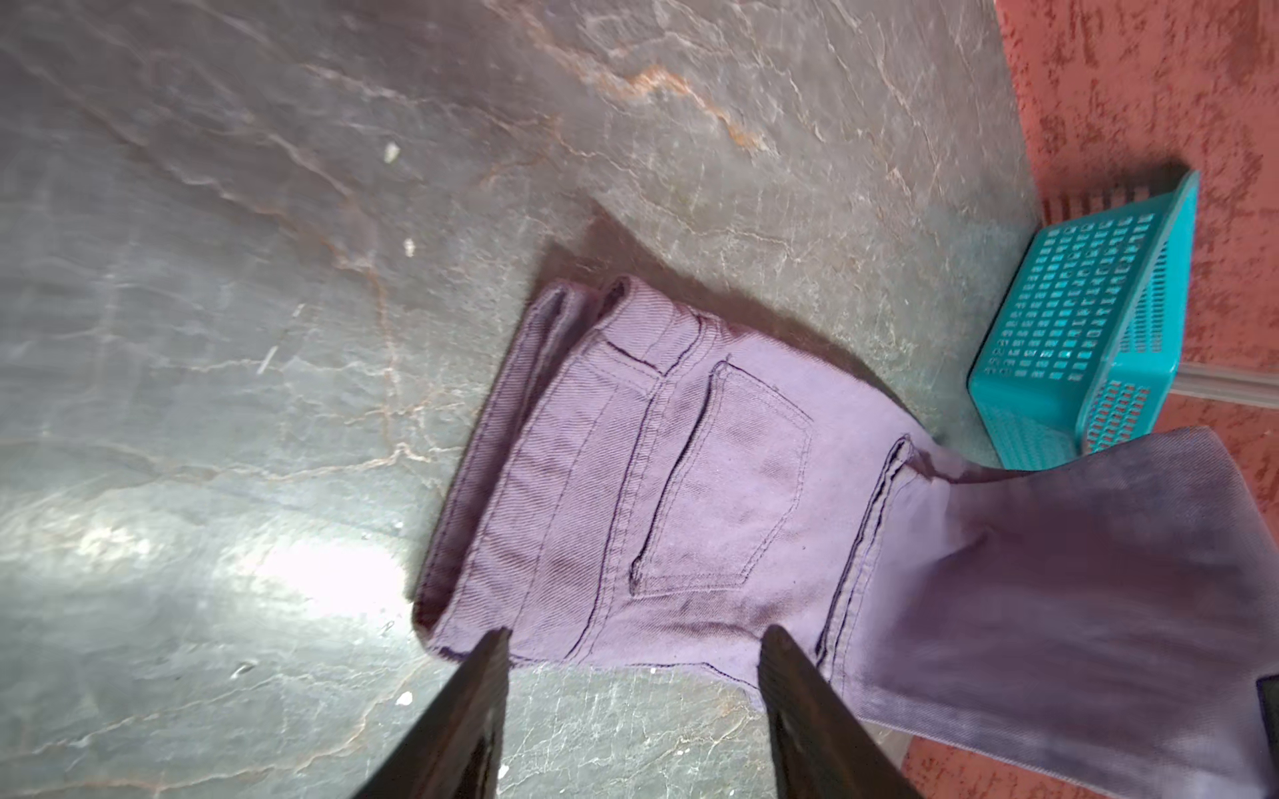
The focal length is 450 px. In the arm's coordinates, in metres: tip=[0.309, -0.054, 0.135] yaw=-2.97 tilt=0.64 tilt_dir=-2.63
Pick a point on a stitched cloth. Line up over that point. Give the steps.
Stitched cloth: at (695, 492)
Going straight down, the gripper lands at: (471, 457)
Offset right in the image ≈ 0.115 m
Offset up in the image ≈ -0.042 m
Image right, in the arm's axes = (cos(yaw), sin(yaw)) = (cos(-2.97), sin(-2.97)) = (-0.985, -0.171)
Image up, in the arm's axes = (-sin(yaw), cos(yaw)) = (0.171, -0.985)
Move = offset right × image right + offset up × image up = 0.115 × (-0.985, -0.171) + (-0.042) × (0.171, -0.985) = (-0.120, 0.022) m
New position = tip + move = (0.309, -0.054) + (-0.120, 0.022) = (0.189, -0.032) m
Length of the move = √((-0.120)² + 0.022²) = 0.122 m
Lined up already (within 0.02 m)? 0.122 ≥ 0.02, so no
